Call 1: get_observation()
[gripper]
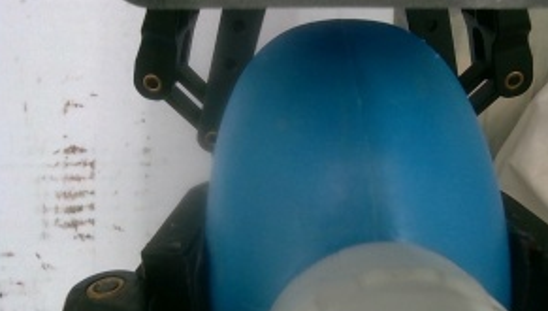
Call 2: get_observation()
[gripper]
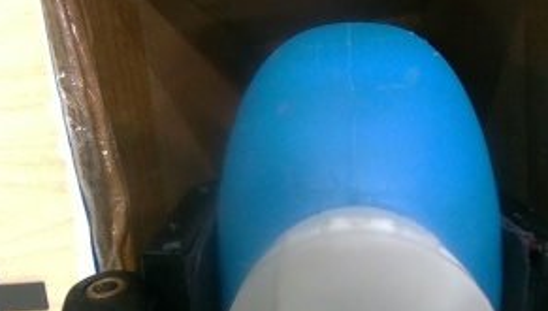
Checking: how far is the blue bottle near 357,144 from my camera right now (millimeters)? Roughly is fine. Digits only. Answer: 71
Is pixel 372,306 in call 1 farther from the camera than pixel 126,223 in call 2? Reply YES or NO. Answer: NO
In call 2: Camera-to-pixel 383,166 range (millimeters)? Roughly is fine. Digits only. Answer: 69
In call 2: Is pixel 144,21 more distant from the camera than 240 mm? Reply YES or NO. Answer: NO
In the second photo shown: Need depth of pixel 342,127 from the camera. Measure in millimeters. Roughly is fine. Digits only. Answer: 73
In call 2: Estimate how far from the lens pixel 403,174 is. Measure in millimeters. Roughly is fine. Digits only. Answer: 69
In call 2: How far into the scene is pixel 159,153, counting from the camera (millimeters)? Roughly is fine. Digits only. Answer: 88
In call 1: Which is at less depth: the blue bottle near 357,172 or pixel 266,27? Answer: blue bottle near 357,172
